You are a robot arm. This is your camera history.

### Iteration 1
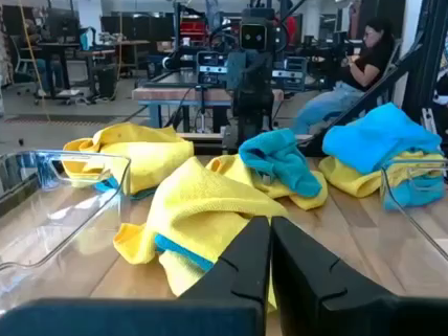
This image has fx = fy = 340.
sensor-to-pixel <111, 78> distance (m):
4.61
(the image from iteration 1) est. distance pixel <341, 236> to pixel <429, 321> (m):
0.43
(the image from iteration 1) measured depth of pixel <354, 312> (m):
0.05

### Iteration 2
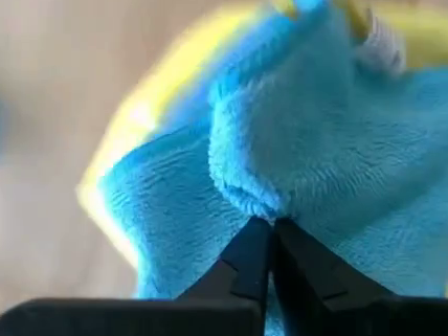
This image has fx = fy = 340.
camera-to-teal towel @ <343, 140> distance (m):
0.11

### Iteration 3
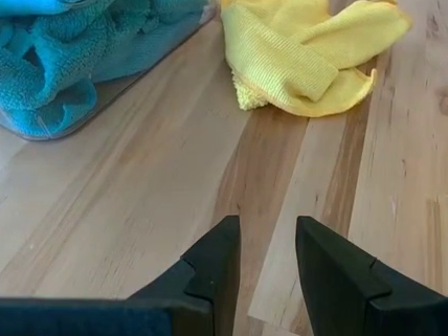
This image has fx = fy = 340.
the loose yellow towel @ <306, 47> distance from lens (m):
0.26
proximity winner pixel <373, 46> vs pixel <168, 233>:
pixel <168, 233>
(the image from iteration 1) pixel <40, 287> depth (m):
0.36

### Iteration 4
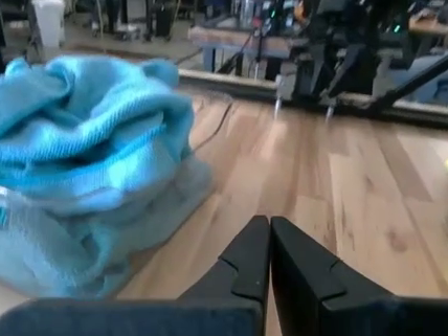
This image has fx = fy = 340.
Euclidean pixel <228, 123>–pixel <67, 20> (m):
4.89
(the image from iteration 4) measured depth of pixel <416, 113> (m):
0.68
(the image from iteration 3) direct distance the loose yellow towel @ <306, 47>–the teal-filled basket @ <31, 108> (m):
0.20
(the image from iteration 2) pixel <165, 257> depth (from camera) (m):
0.12
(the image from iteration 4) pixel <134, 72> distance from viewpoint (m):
0.32
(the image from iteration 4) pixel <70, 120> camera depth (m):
0.27
